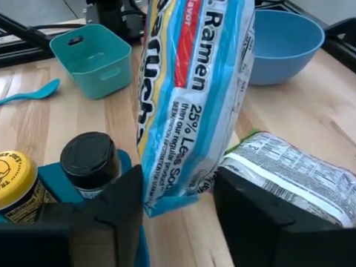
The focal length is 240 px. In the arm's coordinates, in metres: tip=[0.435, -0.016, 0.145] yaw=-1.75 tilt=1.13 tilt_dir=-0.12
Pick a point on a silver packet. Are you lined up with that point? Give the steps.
Silver packet: at (298, 174)
Going straight down, the gripper lands at: (180, 175)
Offset right in the image ~ 0.111 m
Offset up in the image ~ 0.068 m
Image right, in the arm's axes = (cos(yaw), sin(yaw)) = (cos(-1.75), sin(-1.75)) = (-0.178, -0.984)
Image up, in the arm's axes = (-sin(yaw), cos(yaw)) = (0.984, -0.178)
Move = offset right * image right + offset up * image up = 0.111 * (-0.178, -0.984) + 0.068 * (0.984, -0.178) = (0.047, -0.121) m
Goal = tip + move = (0.435, -0.016) + (0.047, -0.121) = (0.482, -0.137) m
Length of the move = sqrt(0.047**2 + (-0.121)**2) = 0.130 m
Lined up (within 0.02 m)? 0.130 >= 0.02, so no
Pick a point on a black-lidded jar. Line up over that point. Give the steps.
Black-lidded jar: at (90, 157)
Going straight down, the gripper lands at: (180, 175)
Offset right in the image ~ -0.069 m
Offset up in the image ~ 0.054 m
Image right, in the arm's axes = (cos(yaw), sin(yaw)) = (cos(-1.75), sin(-1.75)) = (-0.178, -0.984)
Image up, in the arm's axes = (-sin(yaw), cos(yaw)) = (0.984, -0.178)
Move = offset right * image right + offset up * image up = -0.069 * (-0.178, -0.984) + 0.054 * (0.984, -0.178) = (0.065, 0.058) m
Goal = tip + move = (0.435, -0.016) + (0.065, 0.058) = (0.500, 0.042) m
Length of the move = sqrt(0.065**2 + 0.058**2) = 0.087 m
Already lined up (within 0.02 m)? 0.087 >= 0.02, so no
